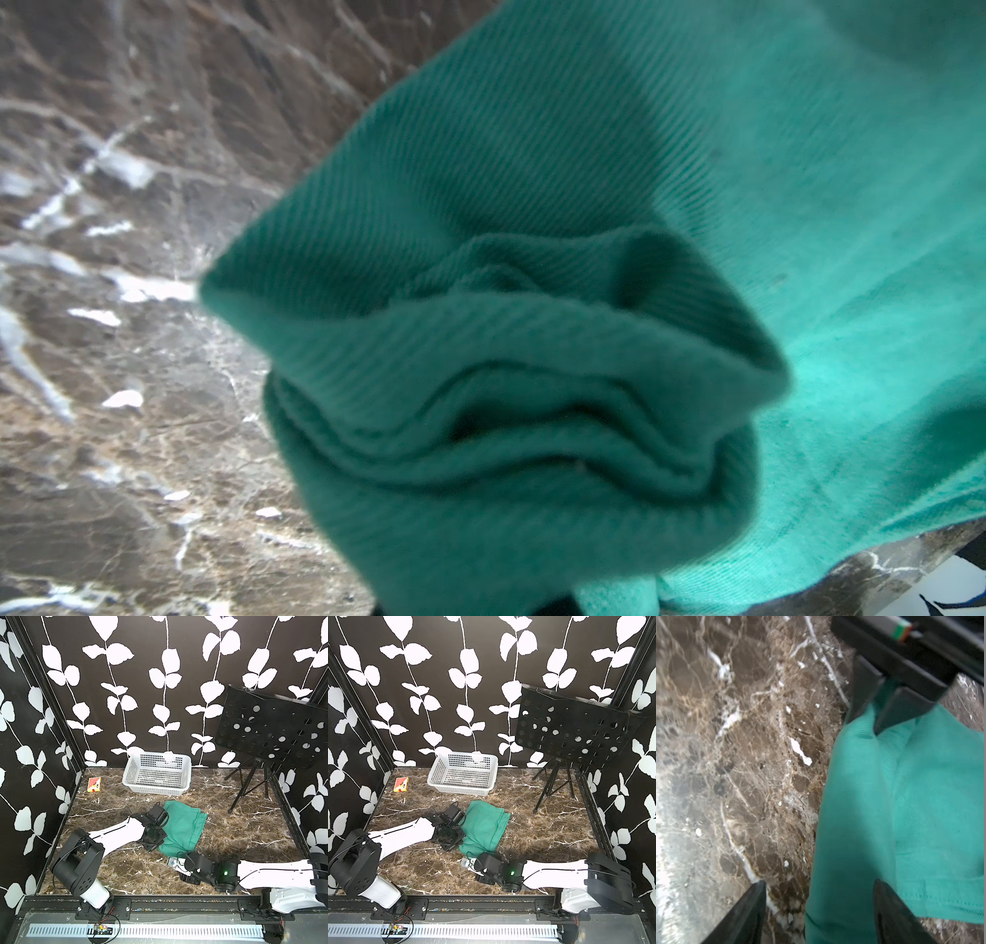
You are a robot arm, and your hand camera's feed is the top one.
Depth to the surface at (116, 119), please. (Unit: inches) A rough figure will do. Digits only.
3

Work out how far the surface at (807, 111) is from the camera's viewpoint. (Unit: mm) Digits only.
81

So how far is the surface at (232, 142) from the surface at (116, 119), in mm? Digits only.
19

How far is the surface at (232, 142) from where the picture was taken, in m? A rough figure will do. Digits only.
0.07

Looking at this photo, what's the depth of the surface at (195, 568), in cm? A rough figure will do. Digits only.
12

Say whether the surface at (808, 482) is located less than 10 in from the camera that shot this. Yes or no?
Yes.

